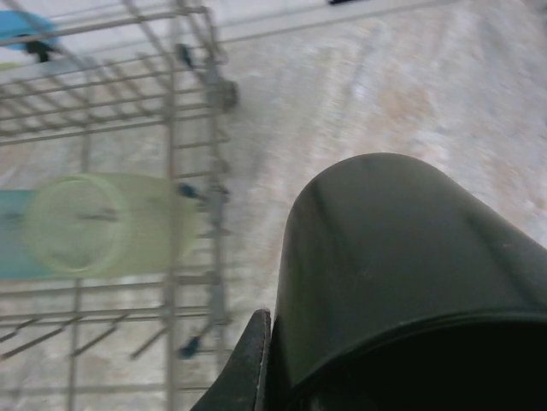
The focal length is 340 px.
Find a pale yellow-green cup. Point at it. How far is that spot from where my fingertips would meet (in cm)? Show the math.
Where the fingertips would meet: at (283, 328), depth ≈ 9.5 cm
Pale yellow-green cup: at (94, 224), depth ≈ 18.6 cm
Ahead = object depth - fingertip depth = 18.6 - 9.5 = 9.1 cm
Right of the fingertips ≈ -10.4 cm
Down from the fingertips ≈ -2.4 cm
Total distance = sqrt(ahead^2 + right^2 + down^2) = sqrt(9.1^2 + (-10.4)^2 + (-2.4)^2) = 14.0 cm
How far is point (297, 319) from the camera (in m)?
0.075
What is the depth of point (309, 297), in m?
0.077
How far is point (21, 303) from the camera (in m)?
0.345
